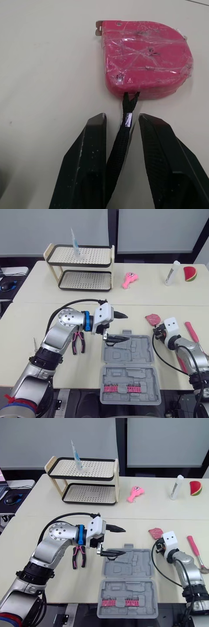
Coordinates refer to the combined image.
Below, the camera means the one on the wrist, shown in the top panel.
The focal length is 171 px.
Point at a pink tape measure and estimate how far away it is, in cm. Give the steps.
Pixel: (144, 56)
Opposite edges: (103, 60), (193, 60)
Size in pixels = 193 - 103 = 90 px
Actual size ≈ 5.7 cm
Distance = focal length * actual size / size in pixels = 171 * 5.7 / 90 = 10.8 cm
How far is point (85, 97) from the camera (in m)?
0.110
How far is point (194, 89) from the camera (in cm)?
11.8
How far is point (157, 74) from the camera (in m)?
0.100
